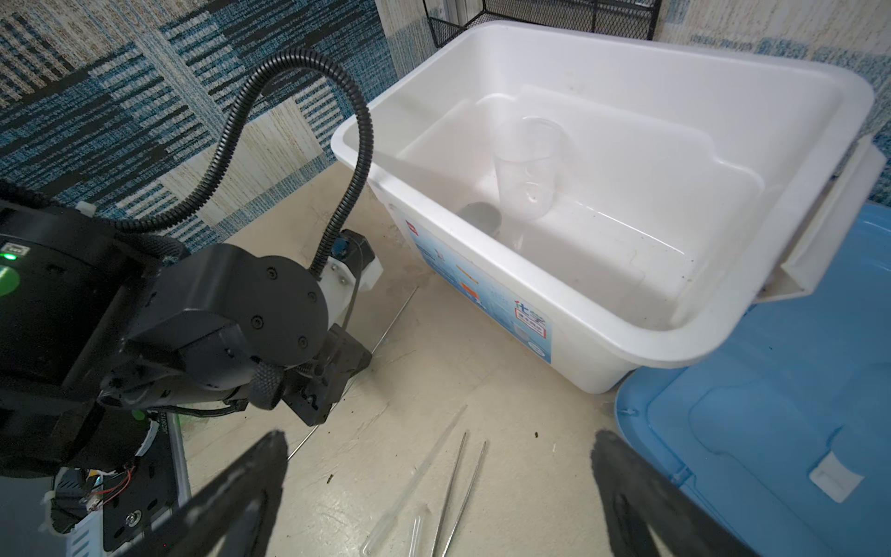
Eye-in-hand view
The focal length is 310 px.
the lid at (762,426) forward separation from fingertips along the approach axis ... 0.105 metres
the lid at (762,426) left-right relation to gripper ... right
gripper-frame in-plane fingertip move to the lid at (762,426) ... right 0.254 metres; down 0.122 metres
